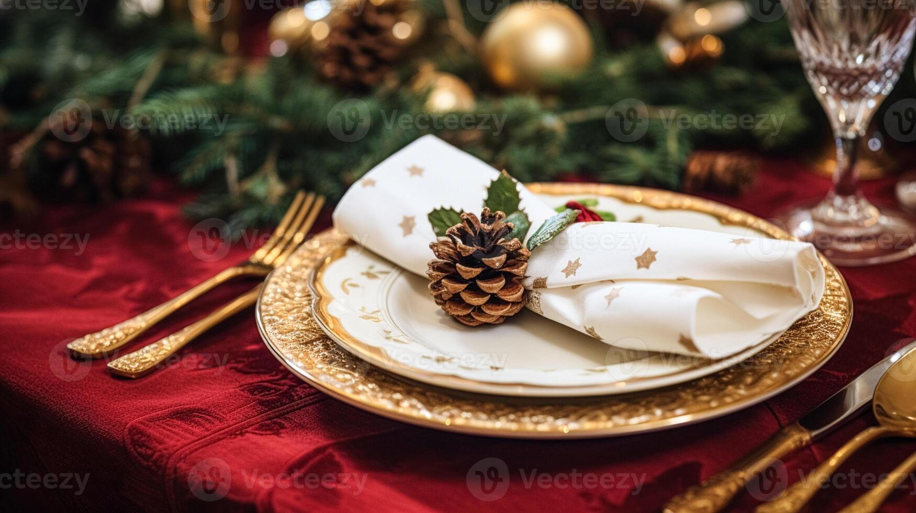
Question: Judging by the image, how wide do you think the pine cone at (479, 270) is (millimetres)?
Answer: 53 millimetres

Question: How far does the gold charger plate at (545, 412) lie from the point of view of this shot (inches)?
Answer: 17.9 inches

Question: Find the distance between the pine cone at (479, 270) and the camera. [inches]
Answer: 20.9 inches

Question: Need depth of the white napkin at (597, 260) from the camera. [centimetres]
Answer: 51.8 centimetres

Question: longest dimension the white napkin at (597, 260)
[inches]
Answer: 9.6 inches

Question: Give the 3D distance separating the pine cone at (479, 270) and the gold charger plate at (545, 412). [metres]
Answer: 0.102 metres

